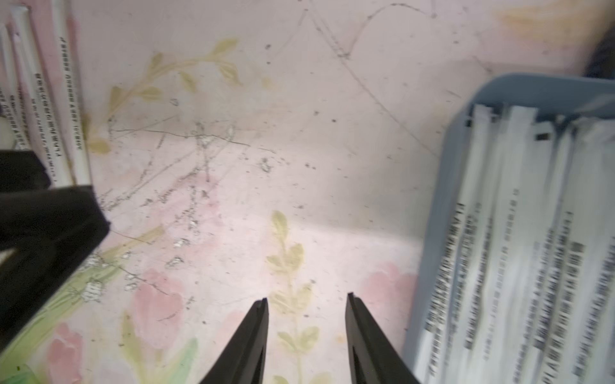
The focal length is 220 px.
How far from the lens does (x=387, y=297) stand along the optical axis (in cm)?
17.8

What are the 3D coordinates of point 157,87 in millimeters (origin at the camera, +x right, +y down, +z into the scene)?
(-147, -95, 215)

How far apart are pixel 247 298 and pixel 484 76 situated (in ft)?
0.86

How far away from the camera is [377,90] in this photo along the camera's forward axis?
0.18m

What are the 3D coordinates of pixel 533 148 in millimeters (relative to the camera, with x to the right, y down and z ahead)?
(162, -27, 152)

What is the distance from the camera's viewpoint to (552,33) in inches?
6.37

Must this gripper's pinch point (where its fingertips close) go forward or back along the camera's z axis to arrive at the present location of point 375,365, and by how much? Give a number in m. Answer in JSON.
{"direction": "back", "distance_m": 0.033}

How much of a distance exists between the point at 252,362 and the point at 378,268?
0.13 metres

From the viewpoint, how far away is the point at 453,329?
0.16 metres

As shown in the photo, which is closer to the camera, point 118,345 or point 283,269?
point 283,269

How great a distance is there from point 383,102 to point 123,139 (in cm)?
25.5

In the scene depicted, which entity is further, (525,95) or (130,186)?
(130,186)

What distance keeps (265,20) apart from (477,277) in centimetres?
26.5

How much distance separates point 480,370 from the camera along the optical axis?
0.514 feet

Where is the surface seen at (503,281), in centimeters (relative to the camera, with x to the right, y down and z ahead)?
(14.3, 6.2, 15.4)

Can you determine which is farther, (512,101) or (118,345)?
(118,345)

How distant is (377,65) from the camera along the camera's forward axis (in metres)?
0.18

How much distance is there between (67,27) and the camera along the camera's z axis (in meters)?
0.23

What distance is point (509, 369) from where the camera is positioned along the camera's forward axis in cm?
15.3

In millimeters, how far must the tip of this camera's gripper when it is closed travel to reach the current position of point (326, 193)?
105

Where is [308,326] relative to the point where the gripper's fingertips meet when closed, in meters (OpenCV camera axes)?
(0.003, 0.061, 0.093)

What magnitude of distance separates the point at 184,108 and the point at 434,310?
272 mm

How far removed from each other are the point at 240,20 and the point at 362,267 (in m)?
0.24

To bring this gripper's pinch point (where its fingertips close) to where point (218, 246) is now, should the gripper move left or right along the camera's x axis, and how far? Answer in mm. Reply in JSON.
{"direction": "left", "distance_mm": 81}

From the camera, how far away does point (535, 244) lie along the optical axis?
151 mm
